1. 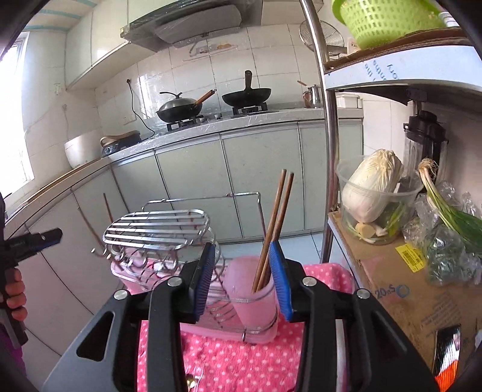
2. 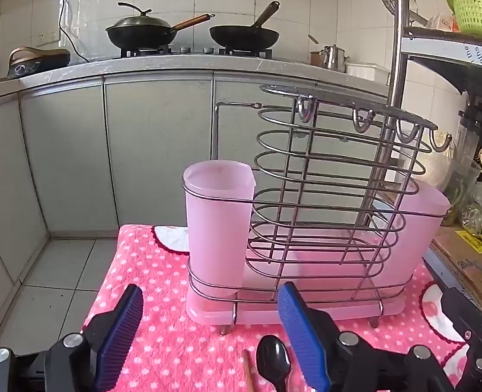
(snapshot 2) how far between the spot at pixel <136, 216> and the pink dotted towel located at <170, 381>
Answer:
approximately 95.4 centimeters
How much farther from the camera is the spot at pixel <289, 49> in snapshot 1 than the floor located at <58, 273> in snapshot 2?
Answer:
18.7 centimeters
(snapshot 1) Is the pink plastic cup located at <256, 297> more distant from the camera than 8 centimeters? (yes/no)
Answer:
yes
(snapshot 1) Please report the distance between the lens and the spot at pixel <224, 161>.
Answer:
approximately 95.7 centimeters
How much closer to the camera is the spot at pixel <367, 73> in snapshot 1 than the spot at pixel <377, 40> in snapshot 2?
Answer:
82.3 centimeters
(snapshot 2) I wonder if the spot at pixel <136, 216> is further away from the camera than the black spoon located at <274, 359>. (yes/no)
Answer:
yes
